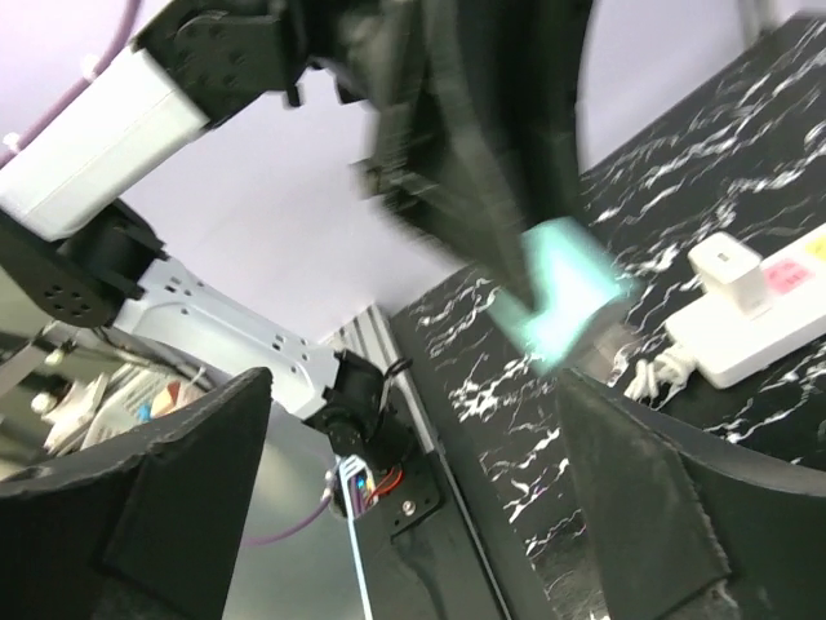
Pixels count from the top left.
To focus on the power strip instead of the teal plug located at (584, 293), should a photographer set the lens farther or nearer?
farther

If the gripper drifted off the teal plug and ended up over the power strip, which way did it drift, right or left?
right

Coming at the power strip from the side opposite the gripper: is that from the right or left in the image?
right

Turning the photo 90 degrees so its left edge becomes the bottom, would the teal plug be above or below the gripper?
above

With one ping from a sonar on the camera, would it pick up the echo off the power strip after the one off the teal plug?
yes

